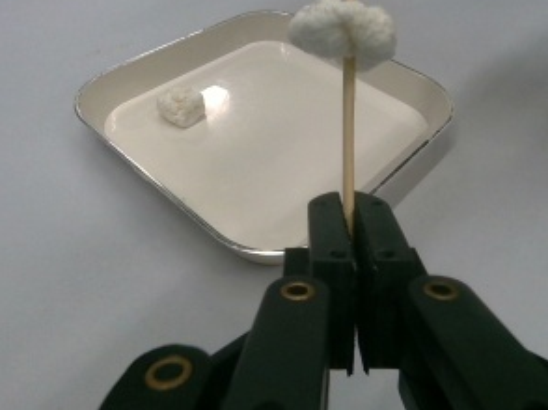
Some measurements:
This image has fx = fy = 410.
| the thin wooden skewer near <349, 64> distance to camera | 10.4 cm |
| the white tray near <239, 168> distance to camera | 19.3 cm |
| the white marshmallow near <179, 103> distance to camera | 20.4 cm |
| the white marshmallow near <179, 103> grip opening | 2.3 cm |
